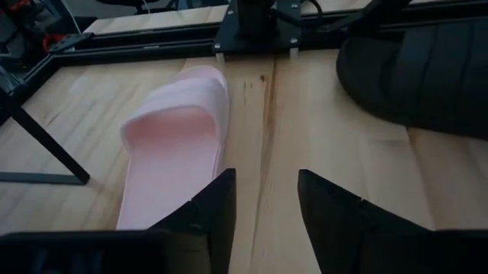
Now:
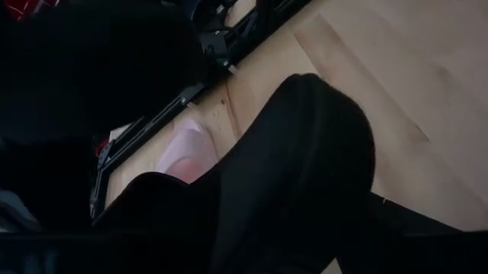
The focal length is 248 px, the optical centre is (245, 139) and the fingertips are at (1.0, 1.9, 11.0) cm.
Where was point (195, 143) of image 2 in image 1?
[218, 99]
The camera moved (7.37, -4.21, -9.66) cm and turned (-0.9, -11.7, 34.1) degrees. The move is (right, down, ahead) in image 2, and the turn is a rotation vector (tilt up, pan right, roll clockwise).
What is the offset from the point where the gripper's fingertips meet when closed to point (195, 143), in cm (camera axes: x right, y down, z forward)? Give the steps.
Match in image 1: (218, 99)
Lens distortion: small
Without the rotation = (218, 99) rotated by (0.9, 11.7, -34.1) degrees = (247, 103)
Shift in x = 247 - 195 = 52 px
Pixels from centre = 247 - 245 = 2 px
Depth = (focal length * move right - pixels from centre * move ahead) / shift = (248 * 7.37 - 2 * (-9.66)) / 52 = (1827.76 - (-19.32)) / 52 = 1847.08 / 52 = 35.5 cm
Right of the camera = (x - centre x) * depth / focal length = (195 - 245) * 35.5 / 248 = -7.2 cm
Down from the camera = (y - centre y) * depth / focal length = (143 - 139) * 35.5 / 248 = 0.6 cm
Offset = (right, down, depth) - fingertips = (-7.2, 0.6, 35.5) - (1.0, 1.9, 11.0) = (-8.2, -1.3, 24.5) cm
Between the fingers? no
